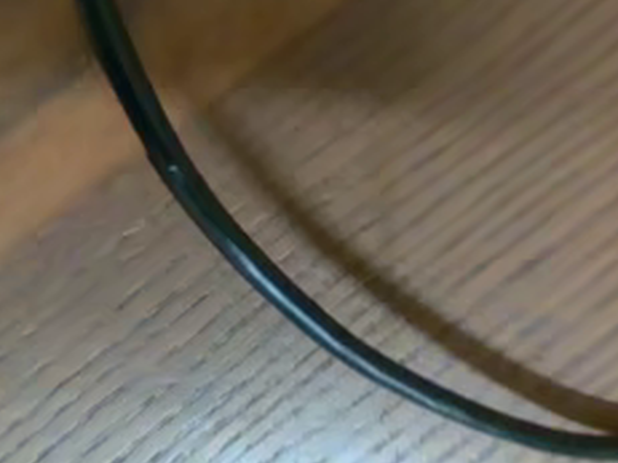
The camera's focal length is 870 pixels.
(1) how far away is the surface at (62, 116) from the surface at (17, 378)
Report lengths in millimeters.
Solution: approx. 47 millimetres
(2) Give me the range from the camera to the surface at (17, 378). Report lengths in millimeters.
Solution: approx. 148 millimetres
(3) Is the surface at (258, 177) less than 300 millimetres from the camera? (Y/N)
Solution: Y
(4) How far apart, point to point, are the surface at (255, 20) and the surface at (258, 177)? Report lengths in millimeters.
Solution: approx. 26 millimetres
(5) How far is the surface at (381, 440) from the surface at (341, 432)? Report lengths in millimeters.
Solution: approx. 7 millimetres
(6) What's the camera's distance to the surface at (255, 20)? Report lengths in millimeters.
Solution: approx. 143 millimetres
